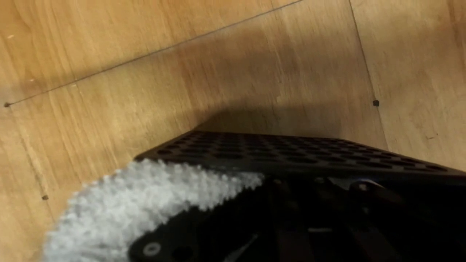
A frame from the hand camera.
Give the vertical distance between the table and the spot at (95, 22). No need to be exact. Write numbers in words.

Zero centimetres.

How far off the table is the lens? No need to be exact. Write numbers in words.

Twenty-three centimetres.

